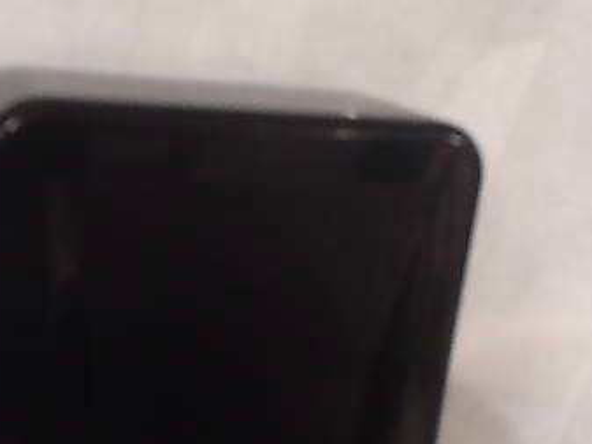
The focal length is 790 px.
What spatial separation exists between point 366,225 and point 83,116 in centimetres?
2.8

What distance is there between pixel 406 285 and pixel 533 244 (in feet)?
0.120

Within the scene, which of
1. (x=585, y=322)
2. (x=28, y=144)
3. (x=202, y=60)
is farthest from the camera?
(x=585, y=322)

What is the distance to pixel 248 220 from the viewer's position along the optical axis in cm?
7.5

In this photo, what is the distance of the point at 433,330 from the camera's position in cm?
8.3

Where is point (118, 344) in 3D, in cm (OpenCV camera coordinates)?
(-1.7, 1.2, 7.6)

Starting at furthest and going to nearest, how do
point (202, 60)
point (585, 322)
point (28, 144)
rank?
point (585, 322) → point (202, 60) → point (28, 144)

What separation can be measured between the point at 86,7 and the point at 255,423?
48 millimetres

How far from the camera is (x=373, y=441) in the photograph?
8.4cm

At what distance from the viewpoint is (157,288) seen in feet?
0.247

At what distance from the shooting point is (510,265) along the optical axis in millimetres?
110

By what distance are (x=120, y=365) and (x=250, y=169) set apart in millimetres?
23

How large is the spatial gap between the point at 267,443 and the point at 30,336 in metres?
0.026

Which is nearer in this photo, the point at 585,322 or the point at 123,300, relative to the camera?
the point at 123,300

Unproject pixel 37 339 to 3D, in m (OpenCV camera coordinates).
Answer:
(-0.024, 0.011, 0.074)

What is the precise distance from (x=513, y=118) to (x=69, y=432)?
0.066 meters

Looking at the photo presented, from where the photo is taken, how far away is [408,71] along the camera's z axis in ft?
0.325

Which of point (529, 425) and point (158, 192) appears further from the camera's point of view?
point (529, 425)

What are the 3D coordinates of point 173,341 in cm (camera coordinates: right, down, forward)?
(-1.2, 1.2, 7.7)

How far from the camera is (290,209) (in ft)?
0.249

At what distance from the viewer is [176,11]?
0.091m

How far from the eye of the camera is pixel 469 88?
0.102 m

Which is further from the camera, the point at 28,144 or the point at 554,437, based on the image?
the point at 554,437
